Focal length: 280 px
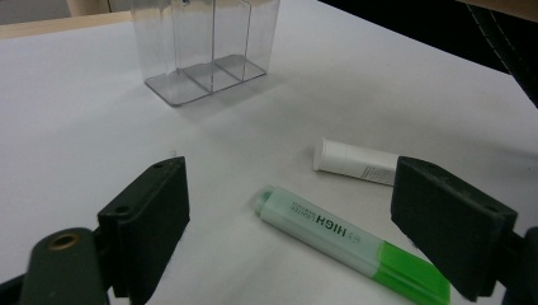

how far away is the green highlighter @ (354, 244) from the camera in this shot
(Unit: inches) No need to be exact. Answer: ~6 inches
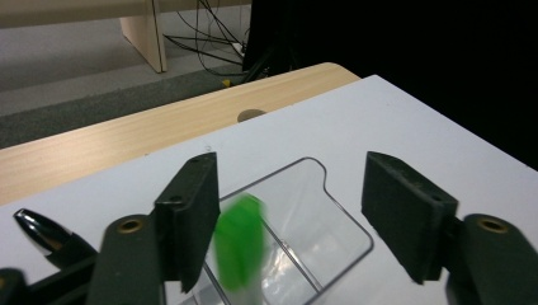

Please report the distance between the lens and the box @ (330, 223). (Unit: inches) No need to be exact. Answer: ~7 inches
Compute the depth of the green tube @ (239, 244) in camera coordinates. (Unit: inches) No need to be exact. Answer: ~5 inches
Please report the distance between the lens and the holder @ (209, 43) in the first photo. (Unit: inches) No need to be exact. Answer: ~9 inches
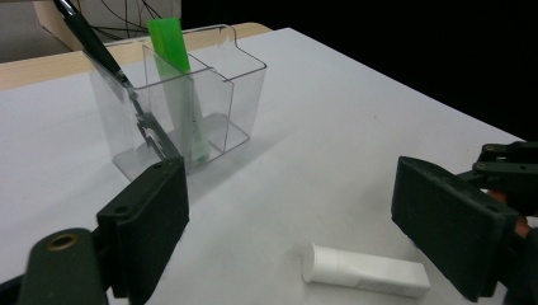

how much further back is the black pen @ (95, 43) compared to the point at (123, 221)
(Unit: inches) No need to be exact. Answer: ~4 inches
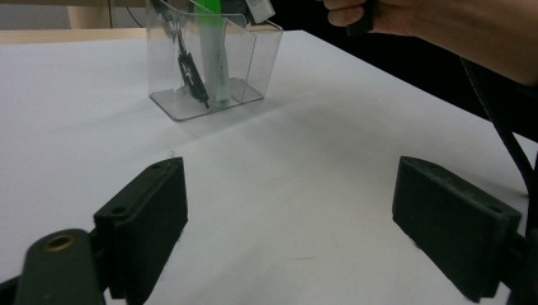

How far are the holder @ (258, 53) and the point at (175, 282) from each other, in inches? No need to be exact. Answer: ~9 inches
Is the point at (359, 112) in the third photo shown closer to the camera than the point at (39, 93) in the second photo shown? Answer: yep
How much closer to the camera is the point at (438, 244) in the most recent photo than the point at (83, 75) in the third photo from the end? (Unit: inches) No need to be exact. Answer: 56 inches
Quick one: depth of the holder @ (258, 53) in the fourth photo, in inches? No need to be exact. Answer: ~11 inches
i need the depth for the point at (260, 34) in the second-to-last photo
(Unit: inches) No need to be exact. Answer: ~21 inches
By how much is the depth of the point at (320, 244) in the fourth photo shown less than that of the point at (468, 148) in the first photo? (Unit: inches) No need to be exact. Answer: 3 inches
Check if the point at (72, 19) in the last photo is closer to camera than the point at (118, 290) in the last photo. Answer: nope
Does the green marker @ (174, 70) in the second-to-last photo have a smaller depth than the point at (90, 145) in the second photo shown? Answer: yep
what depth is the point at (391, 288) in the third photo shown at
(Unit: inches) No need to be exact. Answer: ~8 inches
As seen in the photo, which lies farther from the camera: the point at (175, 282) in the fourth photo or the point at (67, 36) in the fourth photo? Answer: the point at (67, 36) in the fourth photo
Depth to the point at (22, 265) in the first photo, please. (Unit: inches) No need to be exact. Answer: ~5 inches
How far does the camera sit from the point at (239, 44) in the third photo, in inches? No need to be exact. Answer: ~19 inches
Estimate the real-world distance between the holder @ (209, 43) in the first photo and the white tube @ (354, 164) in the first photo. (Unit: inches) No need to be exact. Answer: ~6 inches
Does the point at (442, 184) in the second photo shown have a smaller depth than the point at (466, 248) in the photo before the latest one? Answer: nope
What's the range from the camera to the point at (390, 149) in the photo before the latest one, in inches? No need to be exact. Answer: ~13 inches
